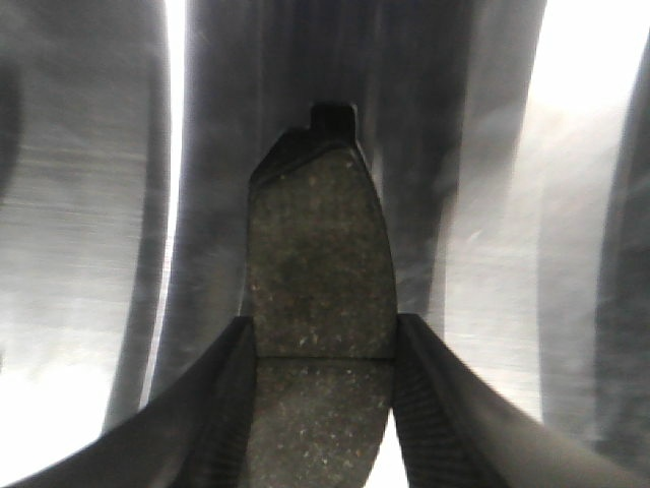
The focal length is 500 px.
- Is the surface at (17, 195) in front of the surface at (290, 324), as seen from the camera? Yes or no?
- no
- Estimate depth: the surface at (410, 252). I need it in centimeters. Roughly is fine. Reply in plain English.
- Measured from the camera, the surface at (410, 252) is 17cm away.
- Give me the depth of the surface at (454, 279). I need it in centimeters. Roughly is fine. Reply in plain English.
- The photo places the surface at (454, 279) at a depth of 18cm.
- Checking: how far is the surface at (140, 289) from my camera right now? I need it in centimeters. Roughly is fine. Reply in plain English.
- Looking through the camera, the surface at (140, 289) is about 17cm away.
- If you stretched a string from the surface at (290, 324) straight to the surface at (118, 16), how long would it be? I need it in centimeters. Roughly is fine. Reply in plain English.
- The estimated distance from the surface at (118, 16) to the surface at (290, 324) is 10cm.
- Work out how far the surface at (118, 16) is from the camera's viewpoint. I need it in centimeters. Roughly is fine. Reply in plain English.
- The camera sees the surface at (118, 16) at a depth of 15cm.
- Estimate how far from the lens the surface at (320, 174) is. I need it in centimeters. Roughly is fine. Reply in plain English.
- The camera is separated from the surface at (320, 174) by 11cm.
